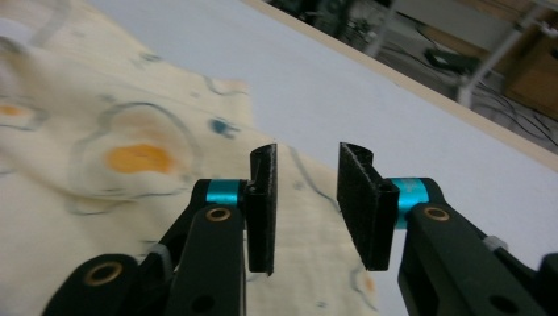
Is the distance from the camera to the spot at pixel (x=154, y=69) greater than the distance to the spot at pixel (x=492, y=148)?
A) Yes
B) No
B)
Find the depth of the spot at pixel (x=42, y=37).
A) 10 inches
B) 20 inches
A)
Which of these is closer to the viewer: the spot at pixel (x=255, y=13) or the spot at pixel (x=36, y=183)?
A) the spot at pixel (x=36, y=183)
B) the spot at pixel (x=255, y=13)
A)
What distance is there between the spot at pixel (x=458, y=58) and the spot at pixel (x=36, y=183)?
A) 50 inches
B) 94 inches
B)
depth from camera for the spot at pixel (x=458, y=58)
A) 39 inches
B) 20 inches
C) 78 inches
C)
If you measured straight from the spot at pixel (x=492, y=148) to the spot at pixel (x=42, y=37) with a ruler, what would you get?
A) 70 inches
B) 141 inches
C) 35 inches
D) 18 inches
D)
